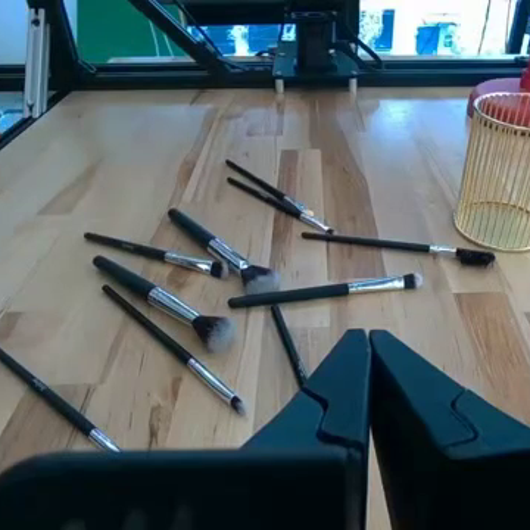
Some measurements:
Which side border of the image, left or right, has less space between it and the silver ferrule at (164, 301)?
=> Left.
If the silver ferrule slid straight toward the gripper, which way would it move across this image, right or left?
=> Right.
